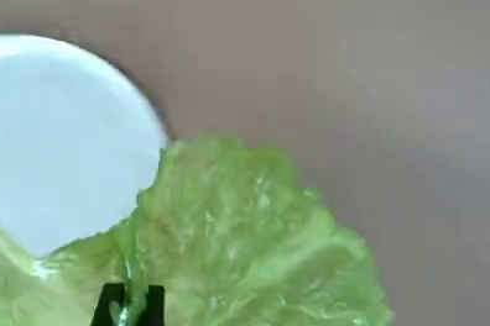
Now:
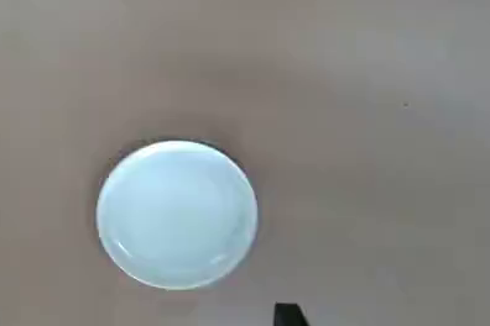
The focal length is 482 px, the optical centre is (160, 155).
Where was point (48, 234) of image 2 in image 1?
out of view
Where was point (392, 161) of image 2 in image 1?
[401, 181]
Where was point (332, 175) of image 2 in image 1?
[296, 175]
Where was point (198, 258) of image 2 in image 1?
[46, 243]
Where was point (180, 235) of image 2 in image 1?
[25, 197]
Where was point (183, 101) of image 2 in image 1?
out of view
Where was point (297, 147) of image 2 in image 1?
[254, 111]
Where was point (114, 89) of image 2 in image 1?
out of view
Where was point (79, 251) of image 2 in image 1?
out of view
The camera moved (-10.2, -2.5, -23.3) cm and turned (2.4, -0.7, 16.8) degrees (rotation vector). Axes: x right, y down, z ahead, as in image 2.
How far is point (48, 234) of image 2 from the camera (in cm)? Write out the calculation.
Match in image 1: out of view, so can't triangulate
Depth ≈ 58.5 cm
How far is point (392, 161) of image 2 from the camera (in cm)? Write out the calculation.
Match in image 1: (401, 181)
Lens distortion: small
Without the rotation = (401, 181) rotated by (-2.4, 0.7, -16.8) degrees = (408, 129)
Shift in y = 129 - 161 = -32 px
Pixels from centre = 129 - 155 = -26 px
Depth = (focal length * move down - pixels from centre * move ahead) / shift = (482 * (-2.5) - (-26) * (-23.3)) / (-32) = (-1205 - 605.8) / (-32) = -1810.8 / (-32) = 56.6 cm
